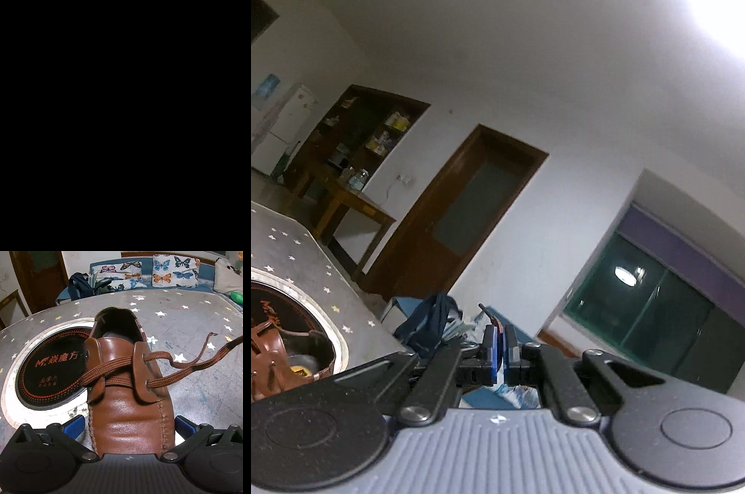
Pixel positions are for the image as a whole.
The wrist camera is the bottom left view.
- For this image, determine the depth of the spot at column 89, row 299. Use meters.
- About 0.459 m.
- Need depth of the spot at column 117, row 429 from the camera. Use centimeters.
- I'd estimate 10.7 cm.
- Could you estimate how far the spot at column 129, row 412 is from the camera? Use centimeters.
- It's roughly 11.0 cm from the lens.
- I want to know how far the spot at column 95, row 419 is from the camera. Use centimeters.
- Depth: 11.4 cm.
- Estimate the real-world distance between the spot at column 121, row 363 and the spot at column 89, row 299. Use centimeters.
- 45.4 cm or so.
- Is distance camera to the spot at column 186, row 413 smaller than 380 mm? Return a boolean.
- True
